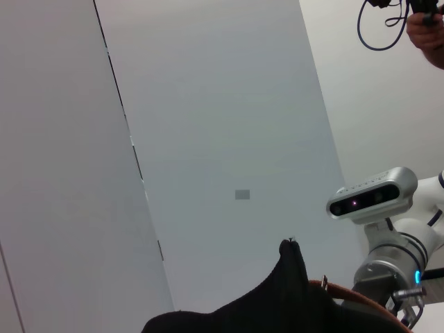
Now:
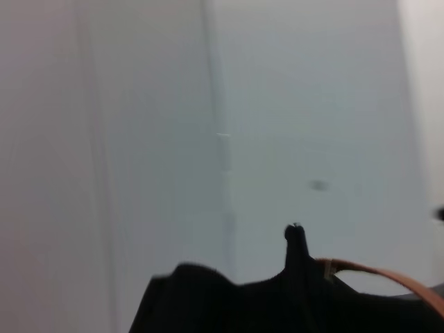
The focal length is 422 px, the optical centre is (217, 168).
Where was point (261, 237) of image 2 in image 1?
[196, 259]
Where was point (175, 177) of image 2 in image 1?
[91, 224]
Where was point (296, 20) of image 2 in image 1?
[188, 30]
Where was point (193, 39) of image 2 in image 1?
[81, 66]
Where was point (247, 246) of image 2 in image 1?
[183, 271]
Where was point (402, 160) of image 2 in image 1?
[317, 156]
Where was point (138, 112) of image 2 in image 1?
[33, 166]
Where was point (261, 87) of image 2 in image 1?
[166, 103]
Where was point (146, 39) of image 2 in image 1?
[26, 80]
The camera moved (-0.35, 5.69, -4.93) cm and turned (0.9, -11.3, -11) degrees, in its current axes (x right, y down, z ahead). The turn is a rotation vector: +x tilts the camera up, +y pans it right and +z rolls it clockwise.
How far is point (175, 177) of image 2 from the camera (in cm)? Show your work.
Same point in image 1: (91, 224)
Lens distortion: small
Without the rotation = (91, 224) rotated by (-0.9, 11.3, 11) degrees = (169, 212)
Shift in y = 212 − 177 = 35 px
Pixels from centre = 212 − 168 = 44 px
Depth = (focal length × move down − pixels from centre × move ahead) ÷ shift = (422 × 5.69 − 44 × (-4.93)) ÷ 35 = (2401.18 − (-216.92)) ÷ 35 = 2618.1 ÷ 35 = 74.8 cm
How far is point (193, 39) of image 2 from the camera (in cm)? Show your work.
Same point in image 1: (81, 66)
Lens distortion: small
Without the rotation = (81, 66) rotated by (-0.9, 11.3, 11) degrees = (188, 61)
Shift in y = 61 − 39 = 22 px
Pixels from centre = 61 − 168 = -107 px
Depth = (focal length × move down − pixels from centre × move ahead) ÷ shift = (422 × 5.69 − (-107) × (-4.93)) ÷ 22 = (2401.18 − 527.51) ÷ 22 = 1873.67 ÷ 22 = 85.2 cm
